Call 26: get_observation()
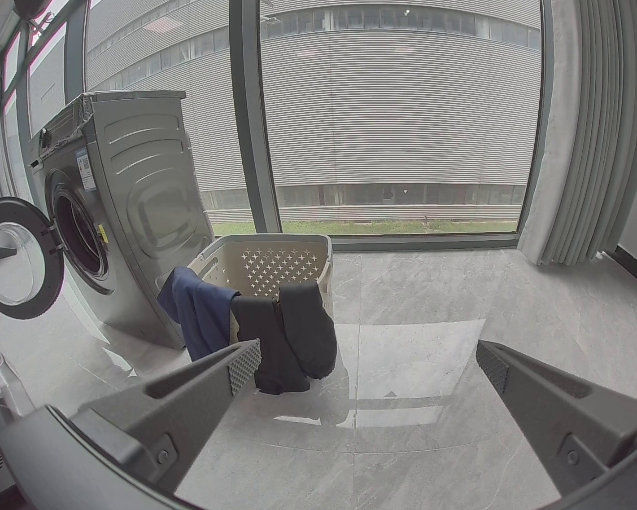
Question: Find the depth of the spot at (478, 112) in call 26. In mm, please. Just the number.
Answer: 811

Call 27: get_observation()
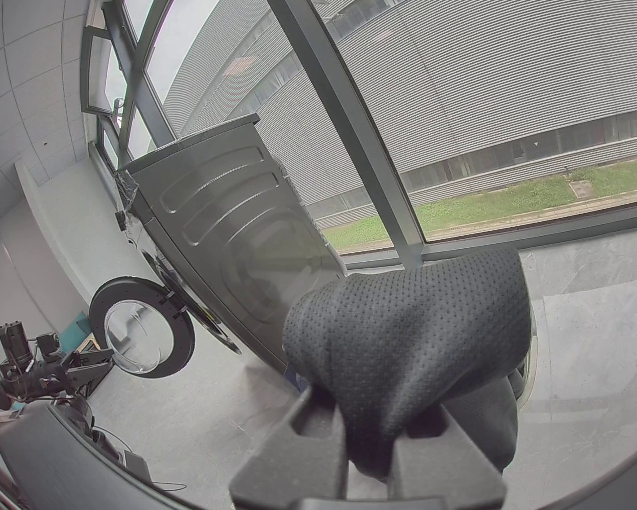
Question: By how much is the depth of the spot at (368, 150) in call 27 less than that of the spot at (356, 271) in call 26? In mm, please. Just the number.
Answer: 344

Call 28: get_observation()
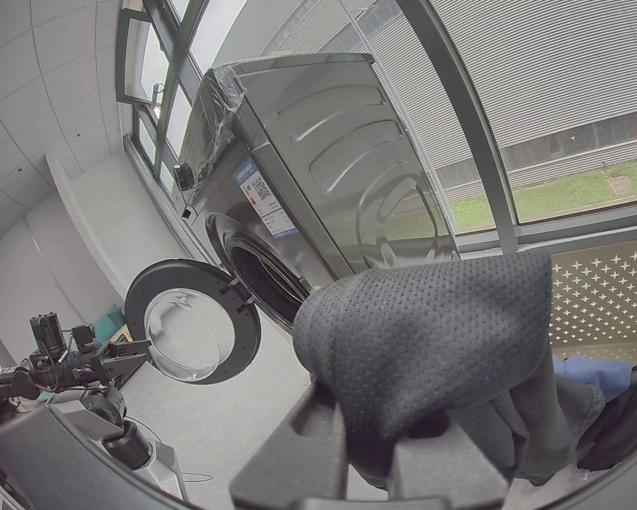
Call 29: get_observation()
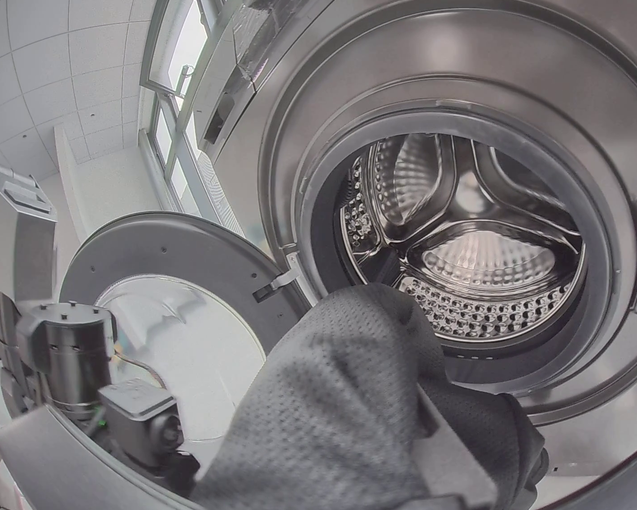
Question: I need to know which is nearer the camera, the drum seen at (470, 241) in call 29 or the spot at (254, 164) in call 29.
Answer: spot at (254, 164) in call 29

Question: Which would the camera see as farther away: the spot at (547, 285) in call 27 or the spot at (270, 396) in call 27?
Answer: spot at (270, 396) in call 27

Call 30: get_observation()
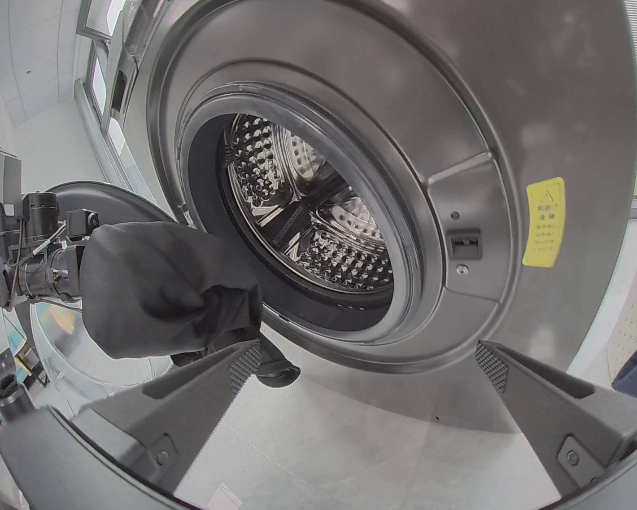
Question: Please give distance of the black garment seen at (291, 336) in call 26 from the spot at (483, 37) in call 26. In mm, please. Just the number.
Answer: 1406

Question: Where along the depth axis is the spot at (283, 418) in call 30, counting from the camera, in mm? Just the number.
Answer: 573

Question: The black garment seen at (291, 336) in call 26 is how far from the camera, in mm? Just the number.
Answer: 513

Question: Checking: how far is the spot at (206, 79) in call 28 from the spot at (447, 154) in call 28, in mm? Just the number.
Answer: 857

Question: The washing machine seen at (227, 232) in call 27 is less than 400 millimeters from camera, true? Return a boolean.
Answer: false

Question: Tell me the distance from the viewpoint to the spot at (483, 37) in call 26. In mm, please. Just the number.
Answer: 600

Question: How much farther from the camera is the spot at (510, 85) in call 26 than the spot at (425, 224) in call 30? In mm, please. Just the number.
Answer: 552

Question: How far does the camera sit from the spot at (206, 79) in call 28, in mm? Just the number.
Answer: 230

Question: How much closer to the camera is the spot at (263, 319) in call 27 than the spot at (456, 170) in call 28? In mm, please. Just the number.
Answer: 187

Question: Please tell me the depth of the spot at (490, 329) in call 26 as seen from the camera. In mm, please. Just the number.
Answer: 683

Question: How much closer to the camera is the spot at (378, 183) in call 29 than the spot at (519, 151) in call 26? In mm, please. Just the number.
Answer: 329

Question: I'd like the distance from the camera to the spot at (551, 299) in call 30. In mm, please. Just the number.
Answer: 105

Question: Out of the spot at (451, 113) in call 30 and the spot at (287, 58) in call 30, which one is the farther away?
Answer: spot at (287, 58) in call 30

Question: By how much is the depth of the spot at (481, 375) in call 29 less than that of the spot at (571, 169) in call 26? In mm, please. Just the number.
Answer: 354

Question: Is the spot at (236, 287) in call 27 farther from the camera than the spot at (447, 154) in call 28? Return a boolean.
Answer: false

